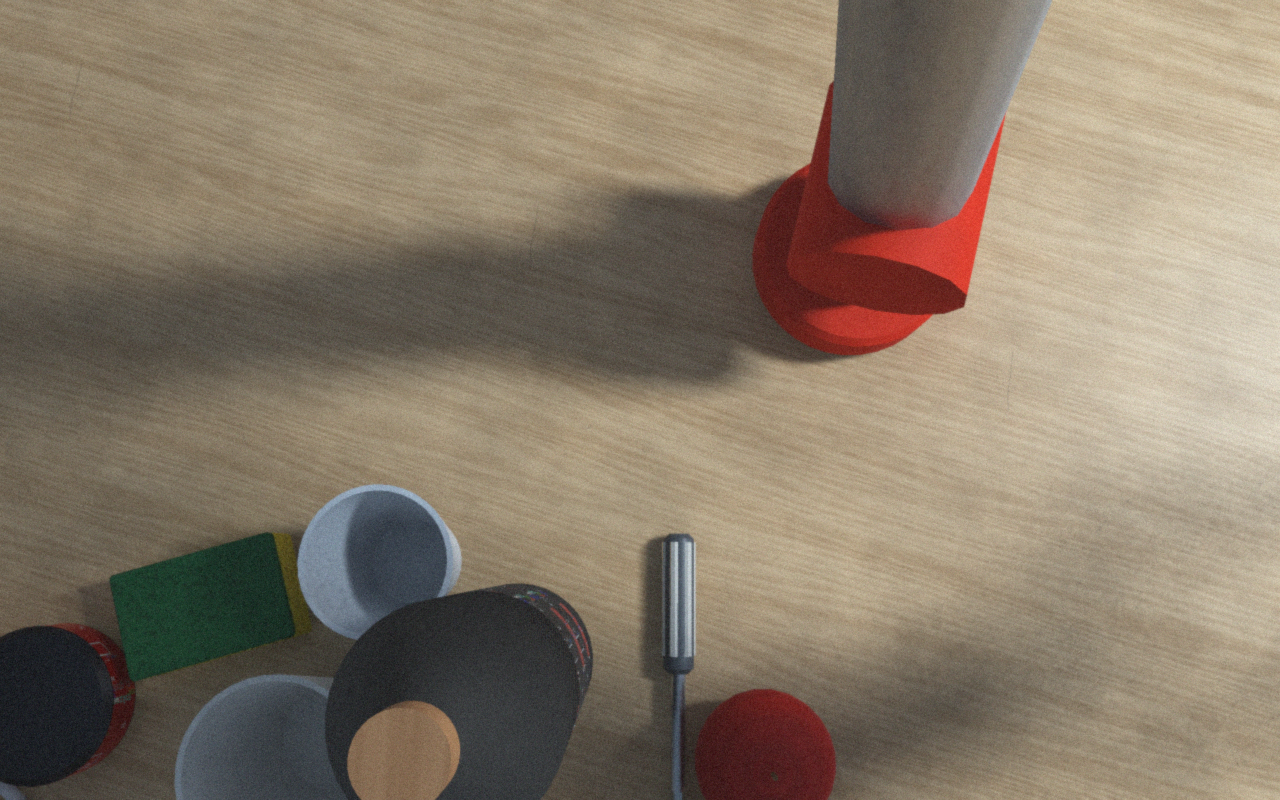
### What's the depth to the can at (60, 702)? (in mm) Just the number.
579

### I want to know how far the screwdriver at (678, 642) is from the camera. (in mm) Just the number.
602

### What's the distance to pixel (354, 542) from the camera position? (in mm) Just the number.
589

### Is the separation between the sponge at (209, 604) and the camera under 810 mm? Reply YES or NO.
YES

